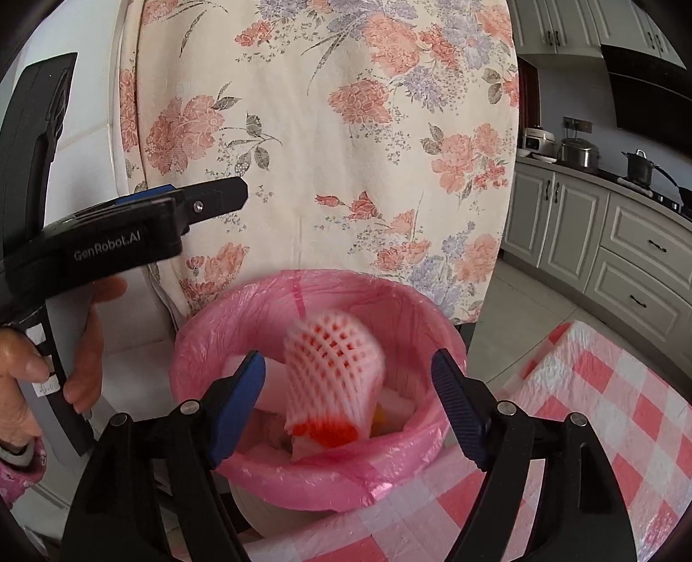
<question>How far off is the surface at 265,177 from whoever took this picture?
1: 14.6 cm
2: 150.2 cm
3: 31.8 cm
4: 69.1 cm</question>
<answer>3</answer>
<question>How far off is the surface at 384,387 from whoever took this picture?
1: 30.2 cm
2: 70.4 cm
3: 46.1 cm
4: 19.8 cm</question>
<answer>1</answer>
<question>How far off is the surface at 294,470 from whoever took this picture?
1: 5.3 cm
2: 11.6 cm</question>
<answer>2</answer>
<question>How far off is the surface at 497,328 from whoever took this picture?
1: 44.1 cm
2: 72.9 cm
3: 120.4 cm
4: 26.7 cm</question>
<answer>3</answer>
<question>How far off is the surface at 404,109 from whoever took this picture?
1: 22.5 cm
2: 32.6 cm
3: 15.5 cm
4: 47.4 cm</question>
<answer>2</answer>
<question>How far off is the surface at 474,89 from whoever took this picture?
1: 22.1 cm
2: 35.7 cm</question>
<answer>2</answer>
